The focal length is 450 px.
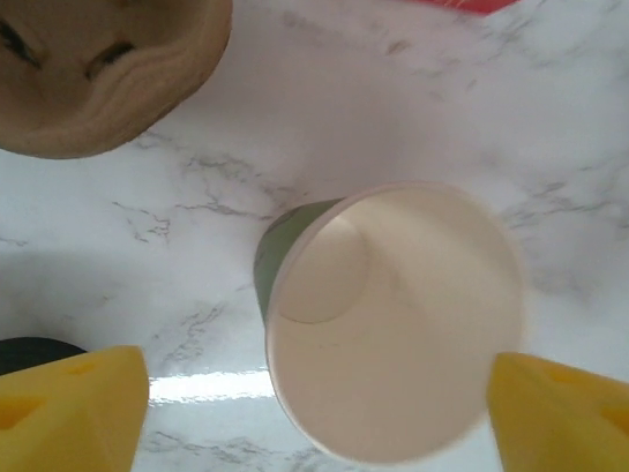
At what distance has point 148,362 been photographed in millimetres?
222

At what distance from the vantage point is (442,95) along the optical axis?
248mm

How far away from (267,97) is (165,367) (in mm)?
143

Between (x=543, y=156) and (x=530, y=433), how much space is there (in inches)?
9.24

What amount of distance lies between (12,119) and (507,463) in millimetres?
163

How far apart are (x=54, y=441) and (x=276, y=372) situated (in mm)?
65

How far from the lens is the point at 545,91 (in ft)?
0.875

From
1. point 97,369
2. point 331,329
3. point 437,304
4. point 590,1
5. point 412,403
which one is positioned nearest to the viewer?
point 97,369

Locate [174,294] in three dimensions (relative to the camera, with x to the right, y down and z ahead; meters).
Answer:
(-0.069, 0.029, 0.222)

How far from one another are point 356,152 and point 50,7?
5.81 inches

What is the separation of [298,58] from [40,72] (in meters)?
0.113

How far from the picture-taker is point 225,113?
21.8 cm

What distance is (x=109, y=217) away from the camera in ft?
0.685

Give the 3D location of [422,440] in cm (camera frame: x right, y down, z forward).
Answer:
(3.5, 6.5, 14.4)

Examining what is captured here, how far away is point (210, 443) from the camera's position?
237mm

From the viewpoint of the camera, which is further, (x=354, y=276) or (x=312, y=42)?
(x=354, y=276)

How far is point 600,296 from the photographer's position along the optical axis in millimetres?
299

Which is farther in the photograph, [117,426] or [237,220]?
[237,220]

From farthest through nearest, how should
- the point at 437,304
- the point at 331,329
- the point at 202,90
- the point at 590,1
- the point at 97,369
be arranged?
the point at 590,1 → the point at 331,329 → the point at 202,90 → the point at 437,304 → the point at 97,369

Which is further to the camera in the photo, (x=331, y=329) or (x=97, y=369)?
(x=331, y=329)

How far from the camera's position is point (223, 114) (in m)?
0.217

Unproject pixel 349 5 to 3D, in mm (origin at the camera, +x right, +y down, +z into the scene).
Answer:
(18, -117, 227)

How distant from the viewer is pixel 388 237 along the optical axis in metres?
0.235
